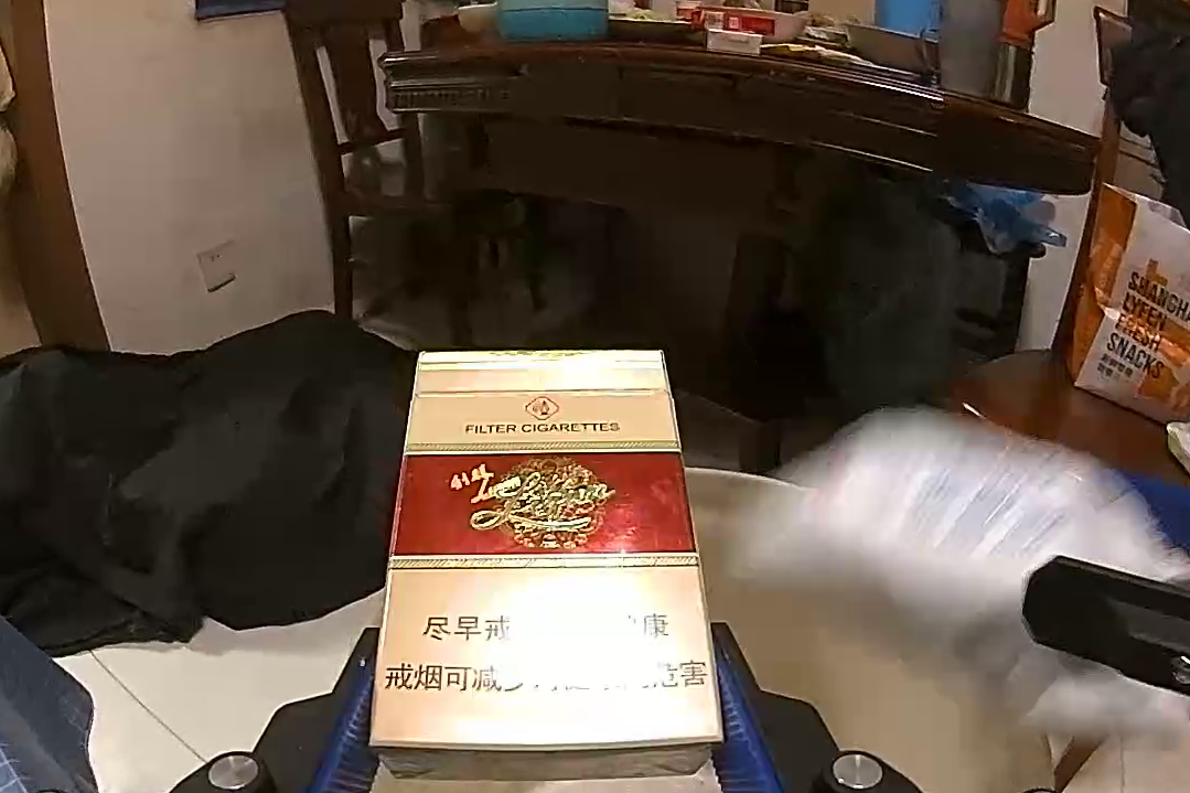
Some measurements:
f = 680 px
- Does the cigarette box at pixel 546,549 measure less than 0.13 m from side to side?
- Yes
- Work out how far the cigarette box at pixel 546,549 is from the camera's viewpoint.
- Maybe 4.6 in.
